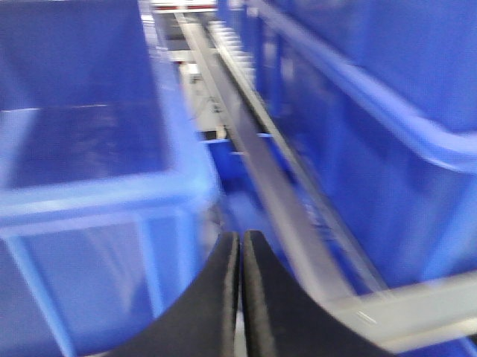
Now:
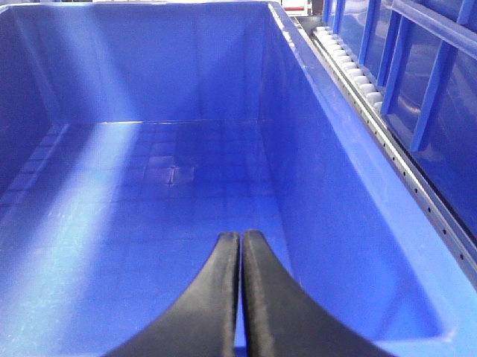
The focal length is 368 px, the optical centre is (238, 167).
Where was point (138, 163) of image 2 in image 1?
[38, 142]
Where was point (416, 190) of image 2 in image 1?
[277, 145]
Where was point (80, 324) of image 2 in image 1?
out of view
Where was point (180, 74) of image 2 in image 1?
[74, 62]
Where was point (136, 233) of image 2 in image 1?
hidden
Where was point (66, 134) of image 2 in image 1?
out of view
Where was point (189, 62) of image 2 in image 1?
[81, 50]
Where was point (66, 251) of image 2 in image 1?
out of view
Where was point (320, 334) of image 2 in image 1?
on the gripper
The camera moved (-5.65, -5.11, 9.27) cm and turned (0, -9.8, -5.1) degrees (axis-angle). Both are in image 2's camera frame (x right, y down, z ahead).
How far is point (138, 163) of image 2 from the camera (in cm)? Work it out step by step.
In image 1: (38, 142)
Lens distortion: small
With the camera's turn undone = (38, 142) rotated by (0, 9.8, 5.1) degrees = (116, 130)
Parallax in y = 130 - 163 = -33 px
Pixels from centre = 130 - 167 = -37 px
Depth = (focal length * move down - pixels from centre * move ahead) / parallax = (368 * (-5.11) - (-37) * 9.27) / (-33) = (-1880.48 - (-342.99)) / (-33) = -1537.49 / (-33) = 46.6 cm
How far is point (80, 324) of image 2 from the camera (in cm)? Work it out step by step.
In image 1: out of view, so can't triangulate
Depth by eye ≈ 28.9 cm
